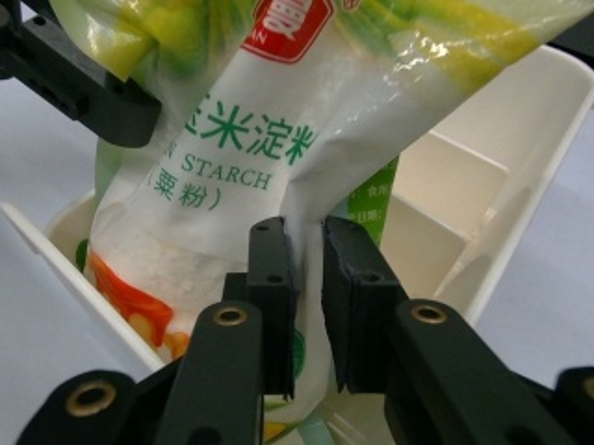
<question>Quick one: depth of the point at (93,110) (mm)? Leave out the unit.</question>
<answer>109</answer>
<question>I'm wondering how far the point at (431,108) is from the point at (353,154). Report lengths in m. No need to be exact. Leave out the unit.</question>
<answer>0.02</answer>
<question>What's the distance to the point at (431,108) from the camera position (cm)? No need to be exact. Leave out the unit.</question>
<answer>8</answer>
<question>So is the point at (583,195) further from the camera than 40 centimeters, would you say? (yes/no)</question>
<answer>no</answer>
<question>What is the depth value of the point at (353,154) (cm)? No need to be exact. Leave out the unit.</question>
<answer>8</answer>
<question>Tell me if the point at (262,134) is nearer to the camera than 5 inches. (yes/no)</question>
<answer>yes</answer>
